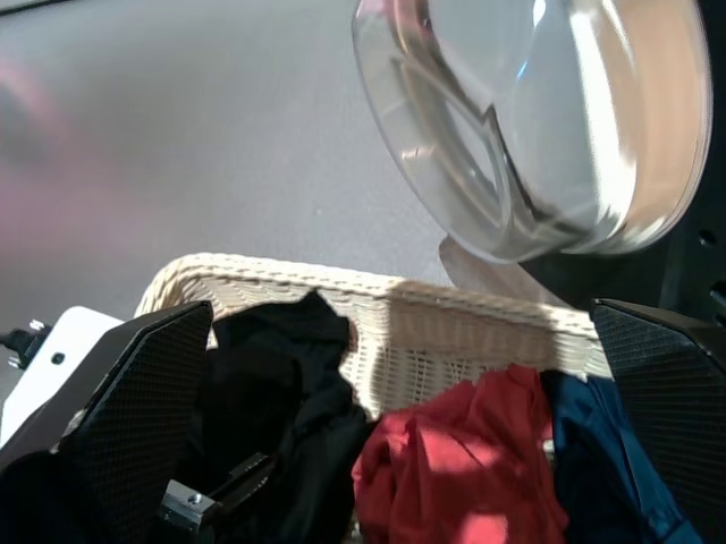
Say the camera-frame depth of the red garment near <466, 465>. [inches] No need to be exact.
Roughly 10 in from the viewpoint.
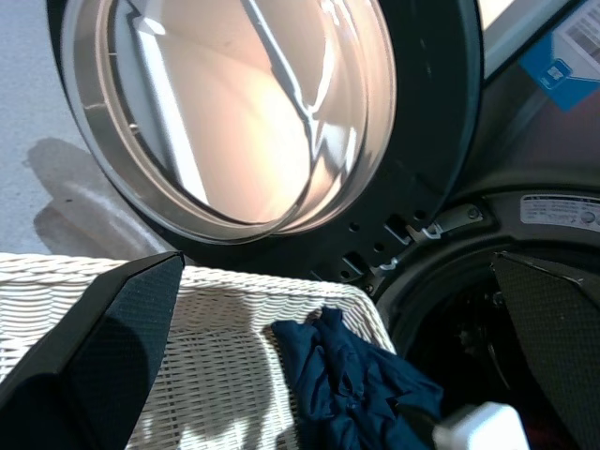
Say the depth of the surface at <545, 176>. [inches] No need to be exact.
Roughly 11 in from the viewpoint.
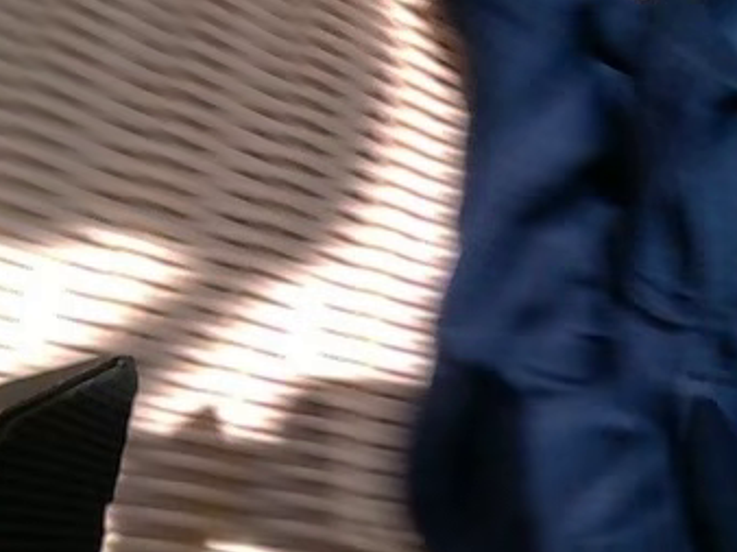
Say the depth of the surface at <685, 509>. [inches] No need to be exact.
Roughly 5 in from the viewpoint.
